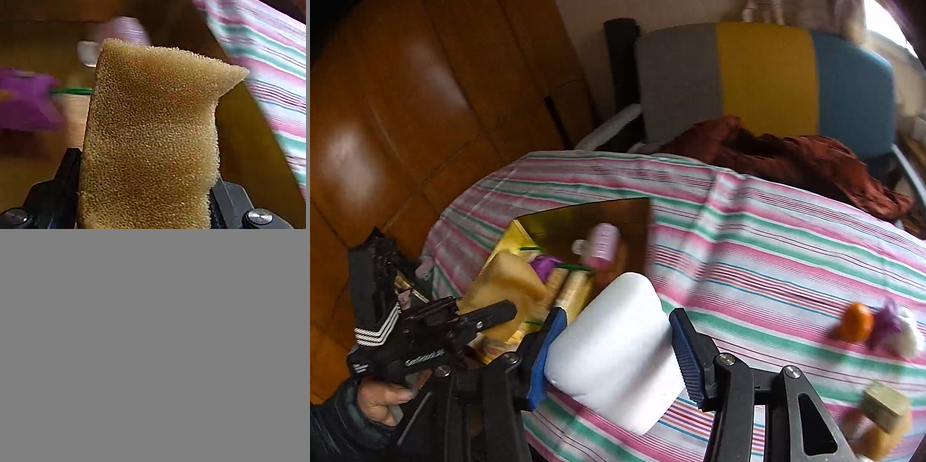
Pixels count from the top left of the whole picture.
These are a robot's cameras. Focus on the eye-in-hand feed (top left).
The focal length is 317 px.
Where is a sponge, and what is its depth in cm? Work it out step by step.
Position in the image: (154, 150)
Edges: (84, 138), (219, 168)
Size in pixels = √((219 − 84)² + (168 − 138)²) = 138 px
True size ≈ 4.6 cm
Distance = focal length × true size ÷ size in pixels = 317 × 4.6 ÷ 138 = 10.6 cm
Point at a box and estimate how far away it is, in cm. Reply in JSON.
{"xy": [62, 2], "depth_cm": 29.4}
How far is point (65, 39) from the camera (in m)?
0.30
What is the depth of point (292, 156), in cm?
30.6
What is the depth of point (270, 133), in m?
0.24
